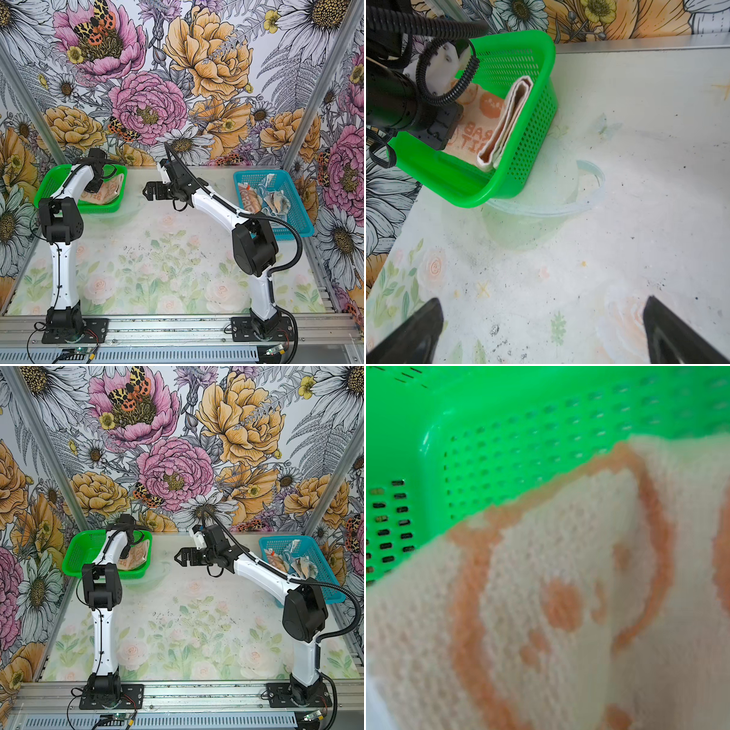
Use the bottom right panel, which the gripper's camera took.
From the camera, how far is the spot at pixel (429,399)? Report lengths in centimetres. 21.1 cm.
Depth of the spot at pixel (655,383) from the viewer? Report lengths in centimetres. 14.7 cm.
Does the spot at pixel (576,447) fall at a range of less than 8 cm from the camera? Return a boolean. False
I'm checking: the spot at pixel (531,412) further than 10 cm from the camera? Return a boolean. True
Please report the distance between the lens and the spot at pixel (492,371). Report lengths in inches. 7.2 in.
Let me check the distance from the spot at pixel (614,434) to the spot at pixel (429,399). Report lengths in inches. 4.1 in.
